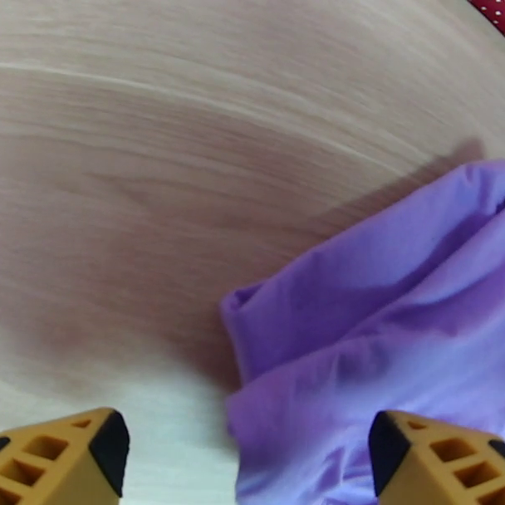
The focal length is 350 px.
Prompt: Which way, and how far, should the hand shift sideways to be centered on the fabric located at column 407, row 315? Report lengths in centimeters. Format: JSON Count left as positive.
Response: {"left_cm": -6.4}

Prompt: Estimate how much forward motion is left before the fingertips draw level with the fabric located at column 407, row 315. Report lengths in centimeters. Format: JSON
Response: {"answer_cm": 4.7}

